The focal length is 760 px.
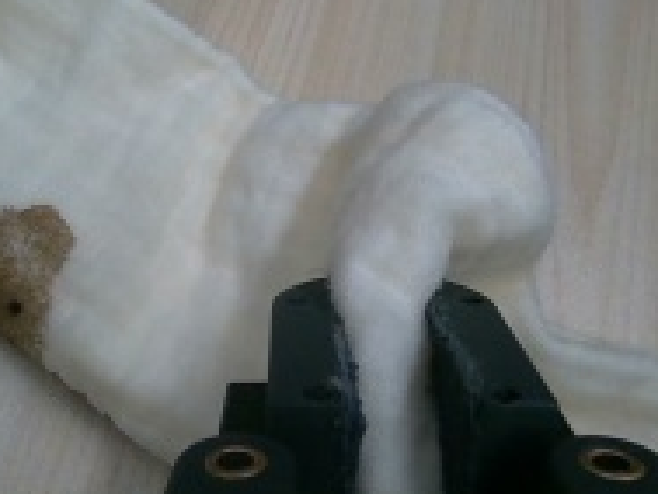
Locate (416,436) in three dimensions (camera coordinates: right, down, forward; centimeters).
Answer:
(1.0, 2.3, 8.9)

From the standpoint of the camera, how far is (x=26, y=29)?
0.501 ft

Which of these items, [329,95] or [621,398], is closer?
[621,398]

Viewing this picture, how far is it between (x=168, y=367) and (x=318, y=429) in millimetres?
39

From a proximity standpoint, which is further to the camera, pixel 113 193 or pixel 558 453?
pixel 113 193

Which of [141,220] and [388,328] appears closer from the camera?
[388,328]

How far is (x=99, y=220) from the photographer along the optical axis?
128mm

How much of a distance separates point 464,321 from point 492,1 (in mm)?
129

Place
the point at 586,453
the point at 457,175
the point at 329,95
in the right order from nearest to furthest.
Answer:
1. the point at 586,453
2. the point at 457,175
3. the point at 329,95

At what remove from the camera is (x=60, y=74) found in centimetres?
15.0

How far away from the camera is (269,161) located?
0.14 meters

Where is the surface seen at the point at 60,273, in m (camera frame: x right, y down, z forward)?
(-0.041, 0.004, 0.116)

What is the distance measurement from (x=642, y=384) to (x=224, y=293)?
0.233 ft

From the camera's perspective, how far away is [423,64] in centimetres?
18.2

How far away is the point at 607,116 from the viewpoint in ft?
0.61

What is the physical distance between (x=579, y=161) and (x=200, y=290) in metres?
0.10

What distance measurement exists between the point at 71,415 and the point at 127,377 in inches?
0.53

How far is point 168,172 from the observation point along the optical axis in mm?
140

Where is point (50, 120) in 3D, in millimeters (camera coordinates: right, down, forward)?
(-53, -24, 143)

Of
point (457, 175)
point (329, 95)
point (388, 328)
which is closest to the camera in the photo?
point (388, 328)

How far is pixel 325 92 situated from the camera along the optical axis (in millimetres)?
172

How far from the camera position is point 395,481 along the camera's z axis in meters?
0.09
